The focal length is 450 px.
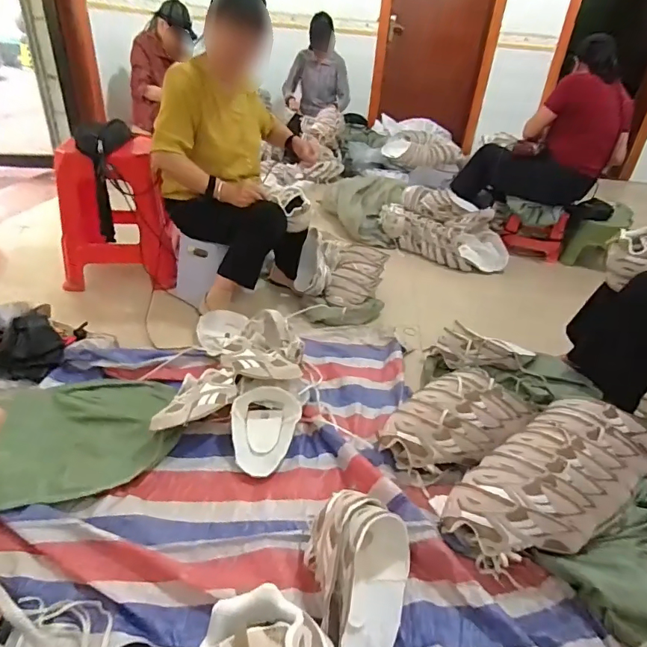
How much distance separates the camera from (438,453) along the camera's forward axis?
1.00 meters

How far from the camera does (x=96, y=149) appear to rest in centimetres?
140.4

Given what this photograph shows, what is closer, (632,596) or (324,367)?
(632,596)

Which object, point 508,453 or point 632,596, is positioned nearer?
point 632,596

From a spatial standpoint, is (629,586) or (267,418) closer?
(629,586)

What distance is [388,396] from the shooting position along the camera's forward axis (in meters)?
1.25

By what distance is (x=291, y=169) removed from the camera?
2675mm

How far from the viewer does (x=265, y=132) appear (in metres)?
1.61

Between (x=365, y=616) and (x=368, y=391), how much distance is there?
22.91 inches

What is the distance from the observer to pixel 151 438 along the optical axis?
104.6 cm

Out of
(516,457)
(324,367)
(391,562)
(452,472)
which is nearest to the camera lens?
(391,562)

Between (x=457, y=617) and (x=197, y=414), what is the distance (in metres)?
0.65

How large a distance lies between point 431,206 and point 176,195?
1.19 metres

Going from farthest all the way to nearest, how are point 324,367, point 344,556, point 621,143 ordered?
1. point 621,143
2. point 324,367
3. point 344,556

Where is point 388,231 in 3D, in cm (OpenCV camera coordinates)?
(30.7, -42.9, 212.8)

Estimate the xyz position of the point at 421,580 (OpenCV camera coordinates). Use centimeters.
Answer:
(18.1, 47.4, 83.8)

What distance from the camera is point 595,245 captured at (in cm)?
202.7

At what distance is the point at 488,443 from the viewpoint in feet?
3.38

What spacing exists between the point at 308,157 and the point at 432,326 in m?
0.71

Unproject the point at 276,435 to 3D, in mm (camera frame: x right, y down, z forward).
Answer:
(-112, 268, 1087)

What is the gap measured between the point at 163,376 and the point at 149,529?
467mm

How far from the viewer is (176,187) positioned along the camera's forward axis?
136.5 centimetres

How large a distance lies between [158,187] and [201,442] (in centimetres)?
86.8
